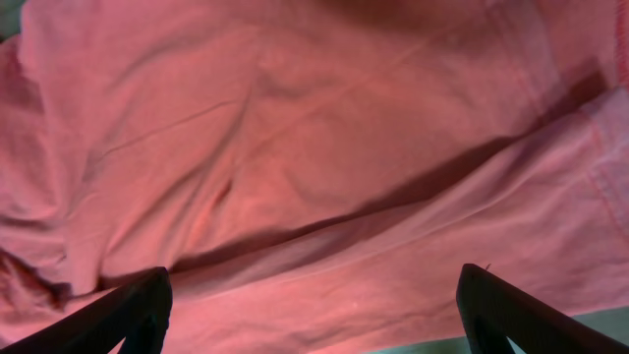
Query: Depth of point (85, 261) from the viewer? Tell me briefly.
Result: About 10.9 in from the camera.
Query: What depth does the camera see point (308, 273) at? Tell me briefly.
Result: 9.4 in or so.
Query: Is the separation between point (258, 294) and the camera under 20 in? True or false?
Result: True.
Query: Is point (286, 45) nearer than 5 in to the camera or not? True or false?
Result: False.
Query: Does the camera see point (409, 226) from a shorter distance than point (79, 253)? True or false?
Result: True.
